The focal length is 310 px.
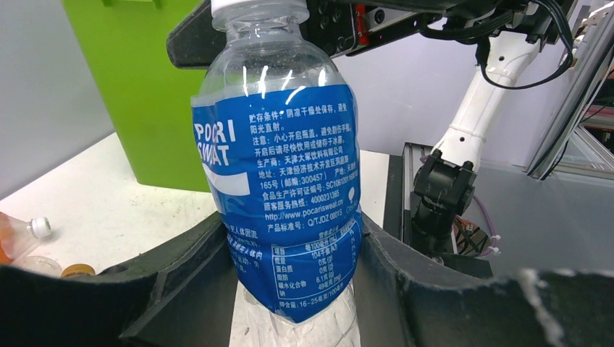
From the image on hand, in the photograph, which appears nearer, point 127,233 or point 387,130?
point 127,233

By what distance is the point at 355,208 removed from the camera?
0.339 feet

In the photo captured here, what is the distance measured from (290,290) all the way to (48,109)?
786mm

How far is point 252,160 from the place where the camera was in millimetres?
87

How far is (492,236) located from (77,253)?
2.280 feet

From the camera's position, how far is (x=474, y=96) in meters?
0.442

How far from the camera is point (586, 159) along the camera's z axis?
0.785m

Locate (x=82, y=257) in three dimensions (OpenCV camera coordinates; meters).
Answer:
(-0.347, 0.125, 0.483)

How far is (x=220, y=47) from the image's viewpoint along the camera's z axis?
0.145m

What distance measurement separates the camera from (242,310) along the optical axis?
1.389ft

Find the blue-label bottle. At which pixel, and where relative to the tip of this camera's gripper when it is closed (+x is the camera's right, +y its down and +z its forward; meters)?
(282, 188), offset (-0.001, -0.014, -0.062)

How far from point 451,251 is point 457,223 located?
0.248ft

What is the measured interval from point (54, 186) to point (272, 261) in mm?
722

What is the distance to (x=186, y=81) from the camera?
1.575ft

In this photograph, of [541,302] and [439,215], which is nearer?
[541,302]

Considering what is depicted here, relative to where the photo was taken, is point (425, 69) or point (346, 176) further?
point (425, 69)

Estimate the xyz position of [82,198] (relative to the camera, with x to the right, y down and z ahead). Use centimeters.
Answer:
(-42.7, 4.1, 59.6)

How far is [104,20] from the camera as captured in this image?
437 mm
